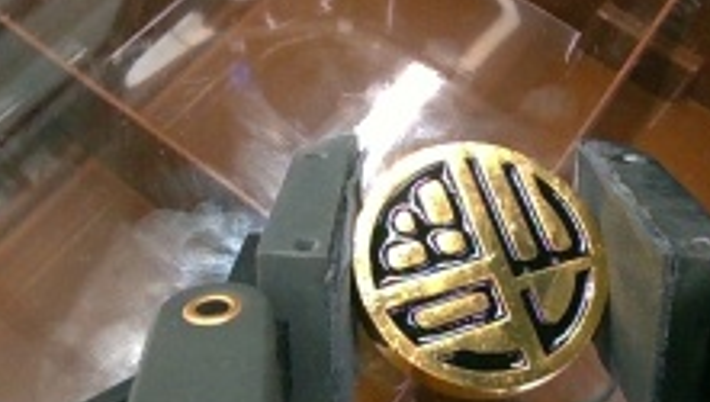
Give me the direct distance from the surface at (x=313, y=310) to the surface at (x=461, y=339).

About 2.0 cm.

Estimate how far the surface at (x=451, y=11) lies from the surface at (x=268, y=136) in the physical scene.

About 7.3 cm.

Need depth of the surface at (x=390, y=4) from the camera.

About 22.4 cm.

